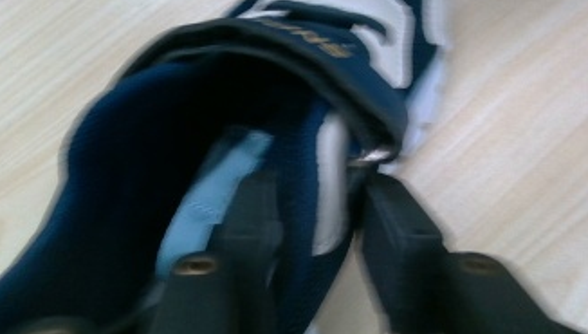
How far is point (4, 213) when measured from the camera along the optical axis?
181mm

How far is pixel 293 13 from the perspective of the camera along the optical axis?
0.125m

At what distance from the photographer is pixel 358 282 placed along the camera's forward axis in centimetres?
16.0

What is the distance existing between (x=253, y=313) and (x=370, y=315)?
98mm

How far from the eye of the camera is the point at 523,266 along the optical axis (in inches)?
6.17

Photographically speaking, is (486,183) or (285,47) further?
(486,183)

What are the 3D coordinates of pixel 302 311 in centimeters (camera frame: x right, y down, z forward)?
(0.2, 3.3, 8.8)

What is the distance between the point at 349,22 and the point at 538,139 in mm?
105

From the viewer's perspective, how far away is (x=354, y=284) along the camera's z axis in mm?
160

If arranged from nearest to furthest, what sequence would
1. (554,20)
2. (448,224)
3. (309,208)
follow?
(309,208) → (448,224) → (554,20)

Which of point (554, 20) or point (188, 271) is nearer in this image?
point (188, 271)

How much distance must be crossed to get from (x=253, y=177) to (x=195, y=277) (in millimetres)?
34

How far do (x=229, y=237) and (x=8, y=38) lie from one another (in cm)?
21.6

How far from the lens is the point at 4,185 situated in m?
0.185

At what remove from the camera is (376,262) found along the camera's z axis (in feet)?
0.285

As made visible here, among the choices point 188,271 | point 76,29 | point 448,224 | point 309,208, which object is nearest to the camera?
point 188,271

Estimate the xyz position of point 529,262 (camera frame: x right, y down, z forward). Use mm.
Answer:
(93, 38, 157)

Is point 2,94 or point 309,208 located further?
point 2,94

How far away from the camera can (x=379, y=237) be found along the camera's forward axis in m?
0.084

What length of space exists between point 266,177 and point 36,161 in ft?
0.497

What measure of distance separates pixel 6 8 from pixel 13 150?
0.287 ft

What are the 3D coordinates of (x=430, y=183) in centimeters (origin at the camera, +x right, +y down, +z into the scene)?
(5.8, 0.7, 17.0)

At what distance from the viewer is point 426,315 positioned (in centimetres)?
7.7
